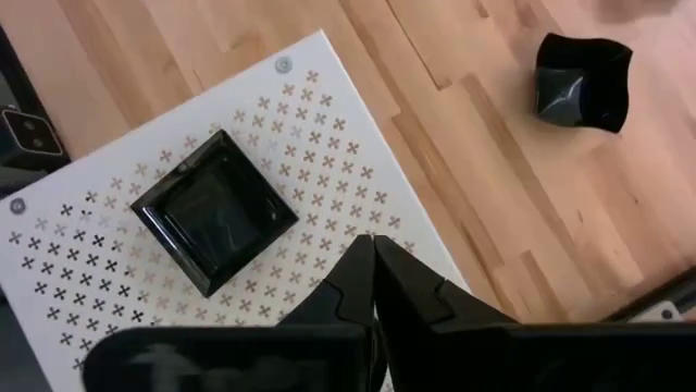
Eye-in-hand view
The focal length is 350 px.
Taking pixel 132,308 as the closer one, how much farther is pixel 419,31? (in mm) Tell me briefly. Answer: 168 millimeters, approximately.
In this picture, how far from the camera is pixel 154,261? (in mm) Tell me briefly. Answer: Somewhere near 199 millimeters.
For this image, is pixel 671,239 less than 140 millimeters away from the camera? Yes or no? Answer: no
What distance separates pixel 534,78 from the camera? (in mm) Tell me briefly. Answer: 359 millimeters or so.
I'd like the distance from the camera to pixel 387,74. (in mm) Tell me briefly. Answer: 362 millimeters or so.
